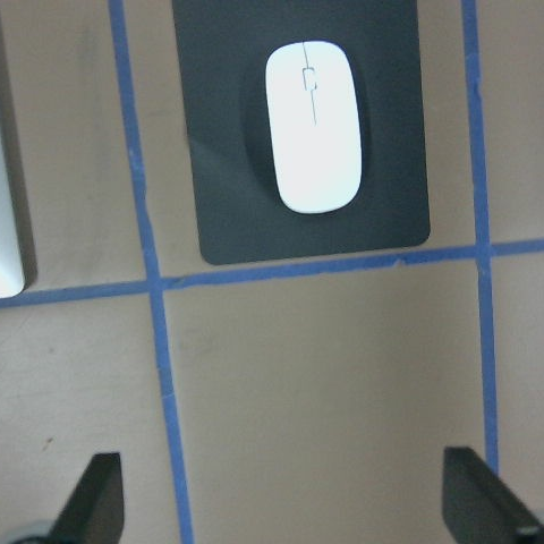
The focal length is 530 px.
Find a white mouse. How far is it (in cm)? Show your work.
Location: (309, 82)
Edge pixels: (305, 42), (324, 211)
Apparent size = √((324 − 305)² + (211 − 42)²) = 170 px
Physical size ≈ 11.0 cm
Distance from the camera = focal length × physical size / apparent size = 530 × 11.0 / 170 = 34.3 cm
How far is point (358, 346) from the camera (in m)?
0.387
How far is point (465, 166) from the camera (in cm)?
36.9
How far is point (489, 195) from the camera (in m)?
0.372
